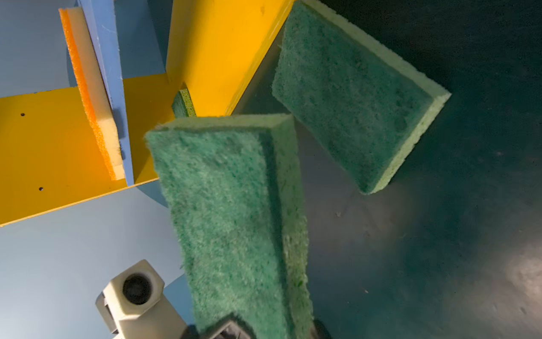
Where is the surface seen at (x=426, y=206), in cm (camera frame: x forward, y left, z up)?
(17.9, -9.1, -2.1)

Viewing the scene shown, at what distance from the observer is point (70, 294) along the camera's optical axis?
611 millimetres

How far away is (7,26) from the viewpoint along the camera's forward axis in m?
0.54

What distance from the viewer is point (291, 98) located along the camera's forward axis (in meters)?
0.23

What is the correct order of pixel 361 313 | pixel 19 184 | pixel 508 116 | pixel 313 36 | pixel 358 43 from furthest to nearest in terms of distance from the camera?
1. pixel 19 184
2. pixel 361 313
3. pixel 313 36
4. pixel 358 43
5. pixel 508 116

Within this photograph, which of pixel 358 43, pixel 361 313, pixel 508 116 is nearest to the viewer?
pixel 508 116

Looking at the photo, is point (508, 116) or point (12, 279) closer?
point (508, 116)

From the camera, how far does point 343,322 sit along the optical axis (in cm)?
28.3

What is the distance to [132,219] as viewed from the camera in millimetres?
669

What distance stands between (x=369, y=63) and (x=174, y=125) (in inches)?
4.29

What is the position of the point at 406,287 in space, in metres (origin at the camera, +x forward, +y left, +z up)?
(0.206, -0.092, -0.076)

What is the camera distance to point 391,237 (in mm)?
206

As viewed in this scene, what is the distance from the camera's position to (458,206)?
0.532 ft

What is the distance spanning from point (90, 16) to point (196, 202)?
0.524 ft

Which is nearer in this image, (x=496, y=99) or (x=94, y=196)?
(x=496, y=99)

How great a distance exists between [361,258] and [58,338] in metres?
0.72

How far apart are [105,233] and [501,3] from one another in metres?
0.73

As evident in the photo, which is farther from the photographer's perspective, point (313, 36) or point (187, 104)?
point (187, 104)

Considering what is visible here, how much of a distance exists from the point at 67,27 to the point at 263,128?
0.919 ft

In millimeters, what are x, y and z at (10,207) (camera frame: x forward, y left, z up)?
(418, 410, -56)

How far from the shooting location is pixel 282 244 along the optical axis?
0.350 ft

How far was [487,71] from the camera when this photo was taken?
136mm
